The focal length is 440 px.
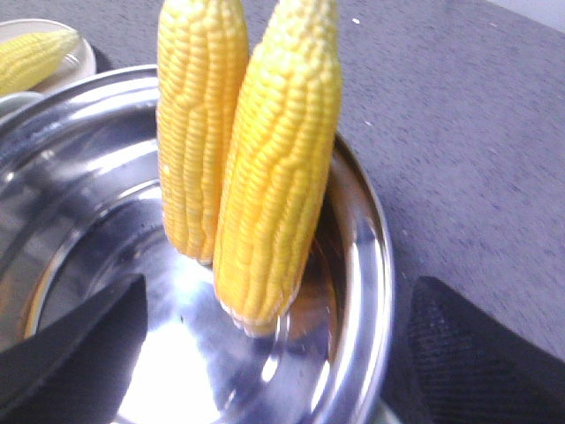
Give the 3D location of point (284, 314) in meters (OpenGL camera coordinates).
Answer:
(0.000, -0.072, -0.268)

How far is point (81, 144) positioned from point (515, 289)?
0.30 metres

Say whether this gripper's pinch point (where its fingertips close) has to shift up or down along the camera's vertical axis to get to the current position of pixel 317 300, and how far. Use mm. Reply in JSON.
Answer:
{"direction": "down", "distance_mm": 30}

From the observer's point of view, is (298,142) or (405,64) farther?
(405,64)

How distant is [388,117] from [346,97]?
44 millimetres

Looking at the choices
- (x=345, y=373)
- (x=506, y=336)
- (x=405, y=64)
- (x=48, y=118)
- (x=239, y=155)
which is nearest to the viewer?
(x=506, y=336)

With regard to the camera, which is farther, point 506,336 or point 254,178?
point 254,178

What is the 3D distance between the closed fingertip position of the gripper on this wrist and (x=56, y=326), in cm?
5.6

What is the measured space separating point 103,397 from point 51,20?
1.592ft

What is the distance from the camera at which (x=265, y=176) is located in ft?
0.62

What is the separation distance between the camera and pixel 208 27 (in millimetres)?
183

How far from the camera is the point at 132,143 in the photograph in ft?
0.91

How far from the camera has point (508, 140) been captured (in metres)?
0.37

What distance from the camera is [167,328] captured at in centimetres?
27.9

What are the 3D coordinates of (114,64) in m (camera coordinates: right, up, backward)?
(-0.175, 0.135, -0.453)

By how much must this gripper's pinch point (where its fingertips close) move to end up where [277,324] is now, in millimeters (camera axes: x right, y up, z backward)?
(-4, -49, -149)

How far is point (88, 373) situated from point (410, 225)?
28.9 cm

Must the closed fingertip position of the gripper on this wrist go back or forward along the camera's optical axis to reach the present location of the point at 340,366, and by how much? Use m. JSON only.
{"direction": "forward", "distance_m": 0.055}

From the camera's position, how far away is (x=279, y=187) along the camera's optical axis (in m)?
0.19

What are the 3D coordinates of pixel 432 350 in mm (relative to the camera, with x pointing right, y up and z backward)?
(36, -38, -107)

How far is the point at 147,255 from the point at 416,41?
33.4cm

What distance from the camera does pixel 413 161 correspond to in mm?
372

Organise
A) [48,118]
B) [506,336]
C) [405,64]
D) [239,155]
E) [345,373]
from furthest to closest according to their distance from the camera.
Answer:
[405,64]
[48,118]
[239,155]
[345,373]
[506,336]

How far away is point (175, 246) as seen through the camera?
0.27 m

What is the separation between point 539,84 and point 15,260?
0.44m

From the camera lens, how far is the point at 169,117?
210mm
